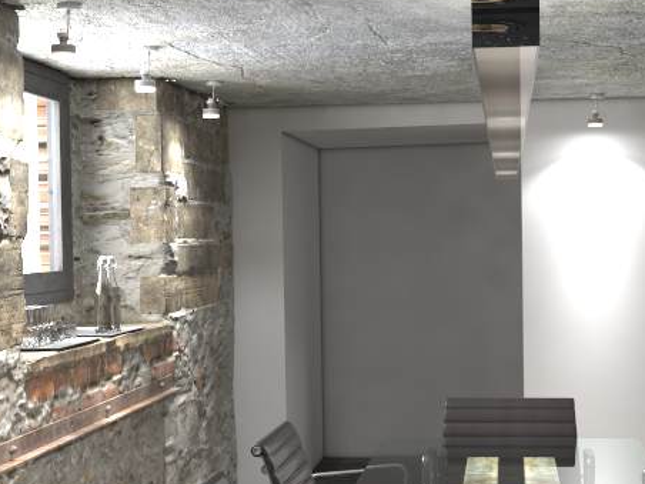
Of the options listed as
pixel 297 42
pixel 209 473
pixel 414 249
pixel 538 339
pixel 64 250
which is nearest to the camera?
pixel 297 42

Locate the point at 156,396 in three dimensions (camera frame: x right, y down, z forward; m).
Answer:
(-0.69, 0.64, 5.25)

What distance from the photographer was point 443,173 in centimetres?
813

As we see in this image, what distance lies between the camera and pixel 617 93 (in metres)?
6.43

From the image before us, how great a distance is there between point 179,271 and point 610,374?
7.90ft

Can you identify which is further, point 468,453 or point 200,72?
point 200,72

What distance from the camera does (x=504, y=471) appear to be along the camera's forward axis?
382 centimetres

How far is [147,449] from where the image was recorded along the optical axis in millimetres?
5265

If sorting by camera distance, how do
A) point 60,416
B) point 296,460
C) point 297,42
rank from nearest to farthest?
point 296,460
point 60,416
point 297,42

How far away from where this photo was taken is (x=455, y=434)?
4.57 m

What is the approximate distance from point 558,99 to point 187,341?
7.77 feet

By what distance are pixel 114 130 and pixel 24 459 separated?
2.15 metres

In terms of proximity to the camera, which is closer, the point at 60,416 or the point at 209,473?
the point at 60,416

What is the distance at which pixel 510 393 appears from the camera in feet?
26.5

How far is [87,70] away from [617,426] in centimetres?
330

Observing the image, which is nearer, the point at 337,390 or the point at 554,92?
the point at 554,92

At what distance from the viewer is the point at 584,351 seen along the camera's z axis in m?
6.66

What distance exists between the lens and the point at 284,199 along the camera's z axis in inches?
274

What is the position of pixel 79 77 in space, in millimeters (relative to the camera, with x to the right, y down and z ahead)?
(-1063, -717, 5618)

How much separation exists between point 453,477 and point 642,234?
3.24m

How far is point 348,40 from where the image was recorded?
4.65 meters

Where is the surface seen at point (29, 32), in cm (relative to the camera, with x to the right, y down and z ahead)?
(-100, -72, 440)

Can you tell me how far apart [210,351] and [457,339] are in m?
2.24
